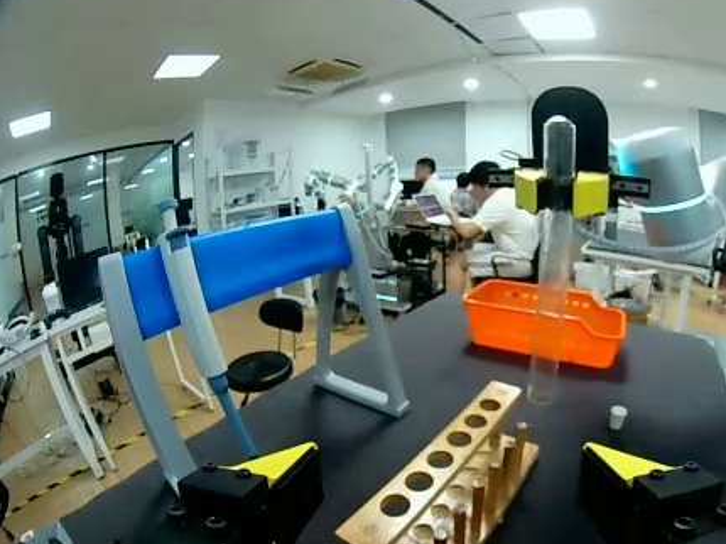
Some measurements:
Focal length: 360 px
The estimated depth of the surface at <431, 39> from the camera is 3.06 meters.
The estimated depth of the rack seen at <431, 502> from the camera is 0.22 meters.
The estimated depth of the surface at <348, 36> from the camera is 2.96 meters.
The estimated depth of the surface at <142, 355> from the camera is 0.24 meters.
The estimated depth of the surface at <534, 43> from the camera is 2.83 meters.
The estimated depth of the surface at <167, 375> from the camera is 2.25 meters.
